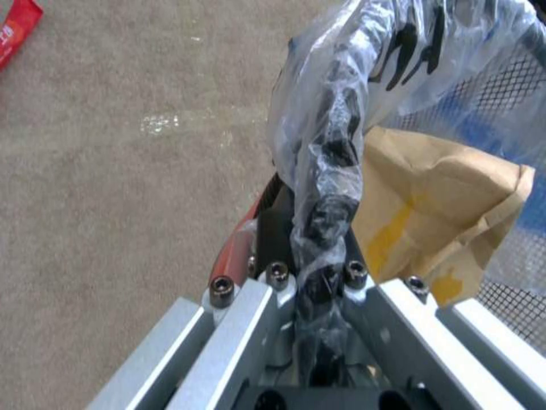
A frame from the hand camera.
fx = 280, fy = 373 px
- What's the depth of the surface at (216, 54) in this frame? In metres, please.
= 0.689
- What's the depth of the surface at (389, 98) in this frame? In metres, please.
= 0.122
- What's the depth of the surface at (406, 183) in this frame? In metres, please.
= 0.128
- What's the depth of the surface at (251, 156) in this frame? In metres, please.
= 0.628
- What's the depth of the surface at (517, 270) in this frame? In metres, please.
= 0.175
- What's the depth of the surface at (46, 52) in this frame? In metres, please.
= 0.517
- Judge whether the surface at (253, 89) lies more than 0.53 metres away from the camera.
= yes
